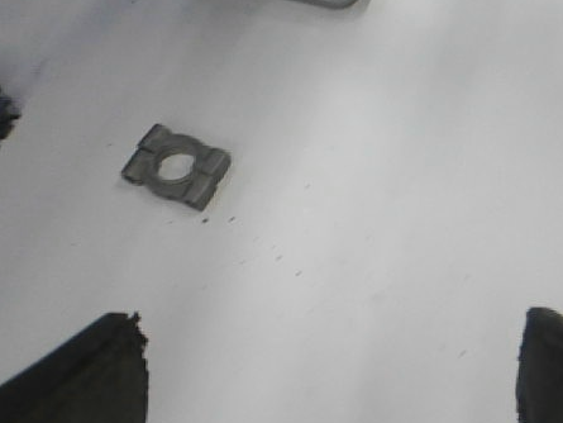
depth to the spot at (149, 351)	31.6 cm
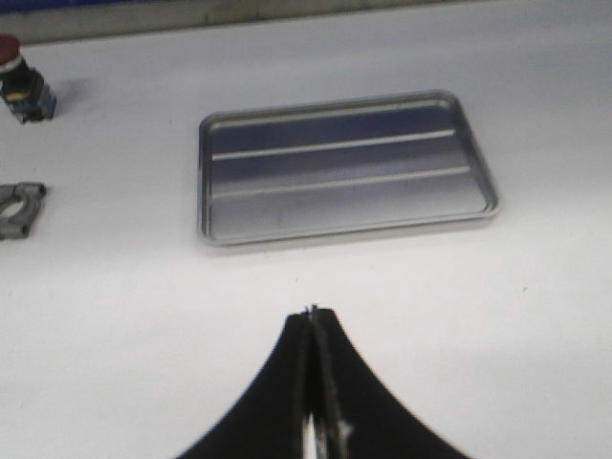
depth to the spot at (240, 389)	29.9 cm
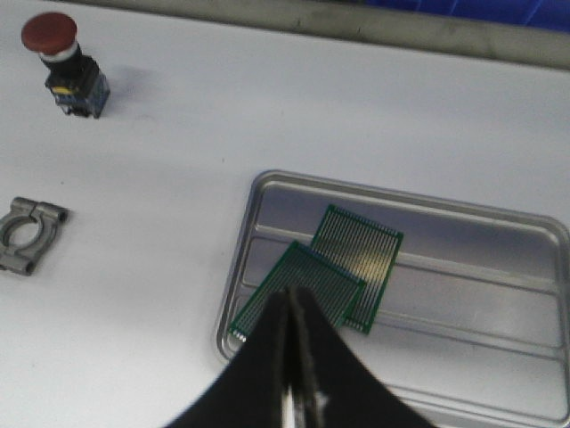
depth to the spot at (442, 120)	38.0 cm
